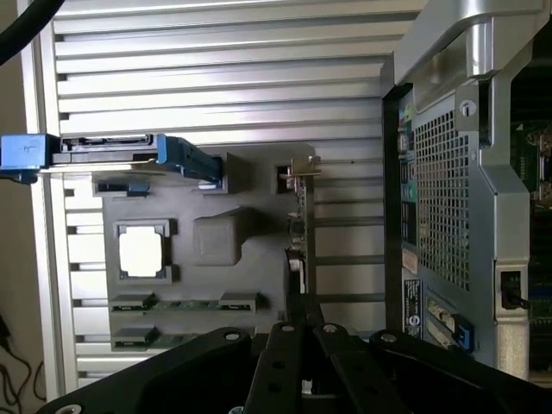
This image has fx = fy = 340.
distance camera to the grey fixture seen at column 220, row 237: 201 millimetres
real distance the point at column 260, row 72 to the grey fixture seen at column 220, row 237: 211 millimetres
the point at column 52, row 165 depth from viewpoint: 196 millimetres
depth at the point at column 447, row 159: 222 millimetres
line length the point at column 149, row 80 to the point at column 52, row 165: 189 millimetres
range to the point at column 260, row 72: 342 millimetres
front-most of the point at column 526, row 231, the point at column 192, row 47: the point at column 526, row 231
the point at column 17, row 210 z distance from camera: 1344 millimetres
